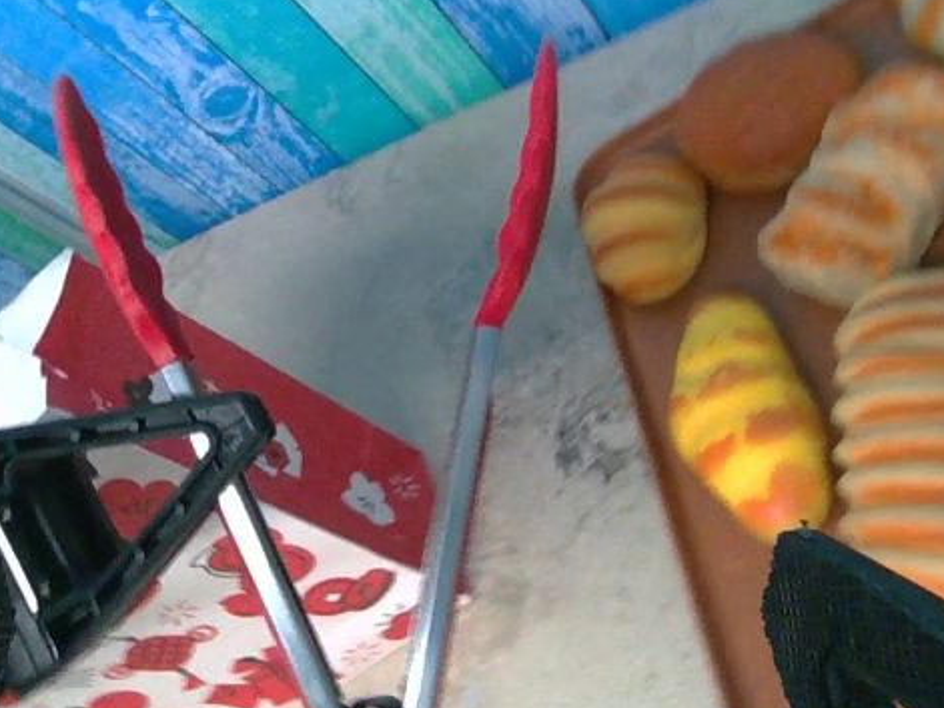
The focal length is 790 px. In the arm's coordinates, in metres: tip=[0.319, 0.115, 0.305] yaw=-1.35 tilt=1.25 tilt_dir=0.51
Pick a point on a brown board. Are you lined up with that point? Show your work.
Brown board: pixel (714, 600)
Going straight down, the gripper lands: below the image
Offset right in the image: about -0.062 m
Offset up in the image: about 0.077 m
Image right, in the arm's axes = (cos(yaw), sin(yaw)) = (cos(-1.35), sin(-1.35)) = (0.219, -0.976)
Image up, in the arm's axes = (-sin(yaw), cos(yaw)) = (0.976, 0.219)
Move = offset right * image right + offset up * image up = -0.062 * (0.219, -0.976) + 0.077 * (0.976, 0.219) = (0.062, 0.077) m
Target = tip + move = (0.319, 0.115) + (0.062, 0.077) = (0.381, 0.192) m
Length of the move = sqrt(0.062^2 + 0.077^2) = 0.099 m
Lined up (within 0.02 m)? 0.099 >= 0.02, so no
